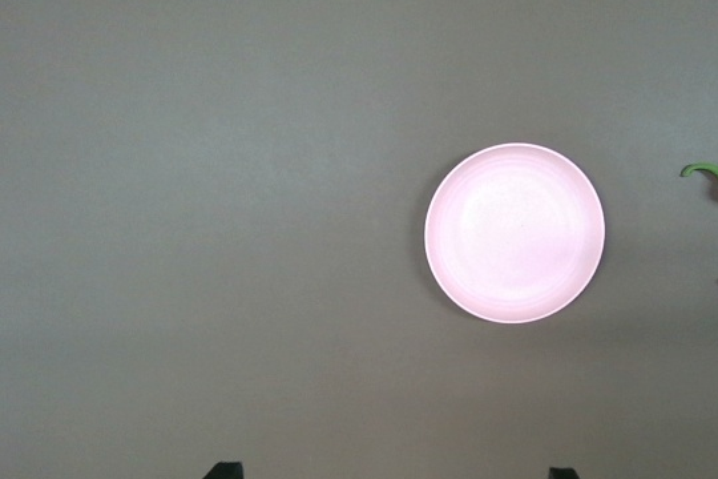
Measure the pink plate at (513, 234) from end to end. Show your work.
True size ≈ 19.9 cm
Edges: (424, 233), (604, 233)
Apparent size = 604 - 424 = 180 px
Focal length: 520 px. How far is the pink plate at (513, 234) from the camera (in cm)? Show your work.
Distance = focal length × true size / apparent size = 520 × 19.9 / 180 = 57.5 cm
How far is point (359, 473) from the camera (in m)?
0.658
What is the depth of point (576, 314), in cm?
61.1
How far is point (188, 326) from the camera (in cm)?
62.5
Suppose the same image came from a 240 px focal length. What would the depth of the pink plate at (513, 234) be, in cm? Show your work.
Distance = focal length × true size / apparent size = 240 × 19.9 / 180 = 26.5 cm
